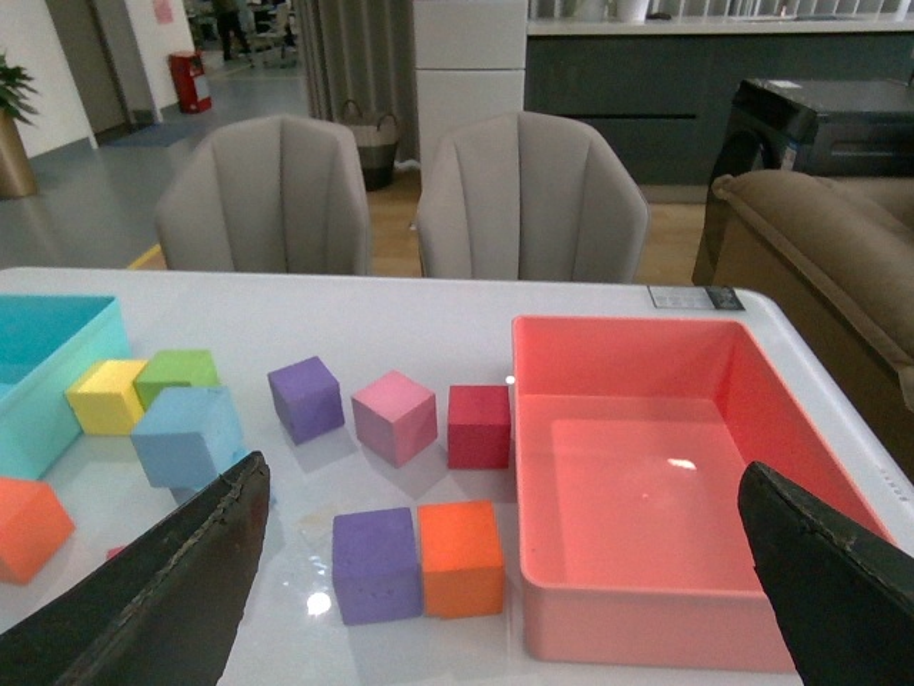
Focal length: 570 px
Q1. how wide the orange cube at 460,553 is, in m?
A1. About 0.058 m across.

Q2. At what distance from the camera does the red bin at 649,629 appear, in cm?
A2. Close to 37.0 cm.

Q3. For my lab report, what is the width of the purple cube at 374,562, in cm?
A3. The purple cube at 374,562: about 6.3 cm.

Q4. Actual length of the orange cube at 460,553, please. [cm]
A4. I'd put the orange cube at 460,553 at 8.4 cm.

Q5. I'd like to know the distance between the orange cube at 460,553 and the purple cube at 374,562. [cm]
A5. roughly 6.2 cm

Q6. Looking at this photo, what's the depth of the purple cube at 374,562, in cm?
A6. I'd estimate 40.5 cm.

